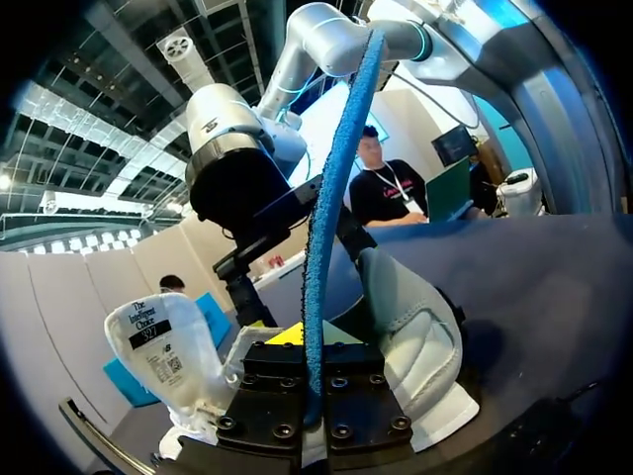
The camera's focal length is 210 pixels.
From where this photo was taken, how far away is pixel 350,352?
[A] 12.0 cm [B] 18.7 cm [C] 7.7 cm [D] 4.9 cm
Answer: C
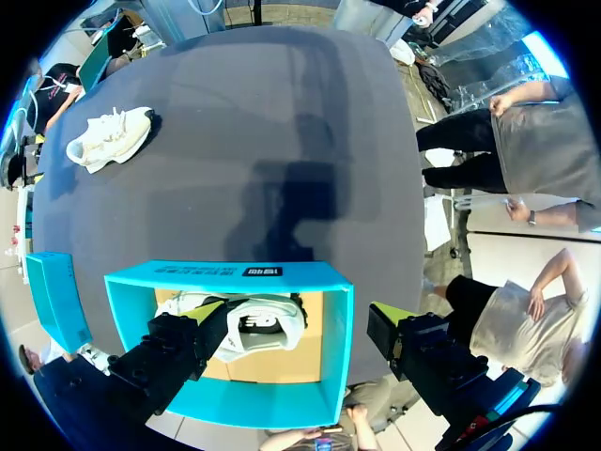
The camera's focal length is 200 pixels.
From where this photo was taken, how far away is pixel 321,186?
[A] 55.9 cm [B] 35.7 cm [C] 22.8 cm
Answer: B
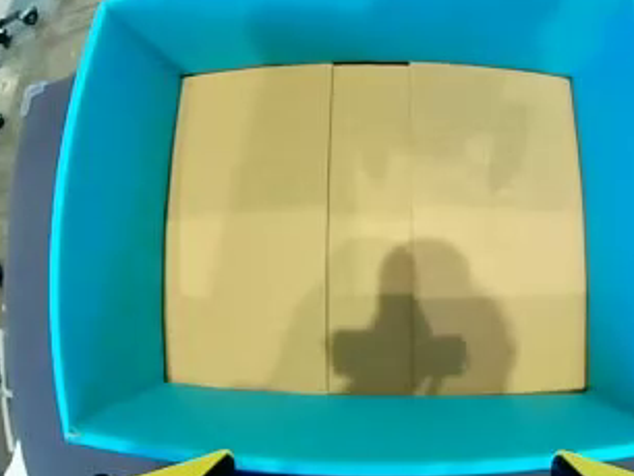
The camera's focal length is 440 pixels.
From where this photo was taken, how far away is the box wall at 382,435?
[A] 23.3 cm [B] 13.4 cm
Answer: A
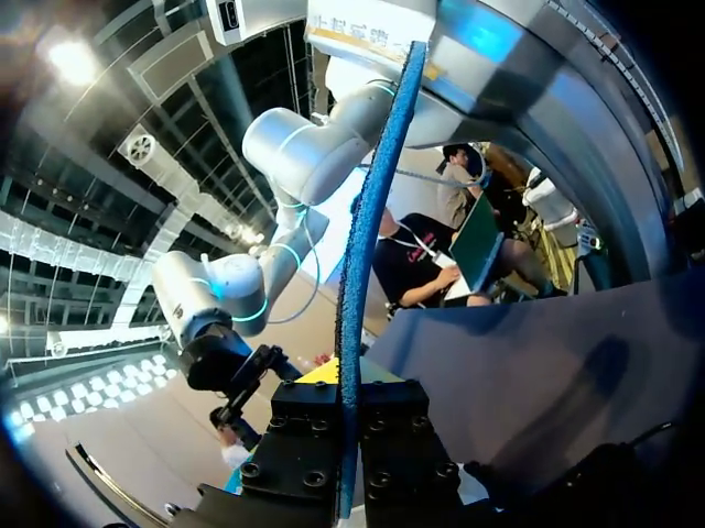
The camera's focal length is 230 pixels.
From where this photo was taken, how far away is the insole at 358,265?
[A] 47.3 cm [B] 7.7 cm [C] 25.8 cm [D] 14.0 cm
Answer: B
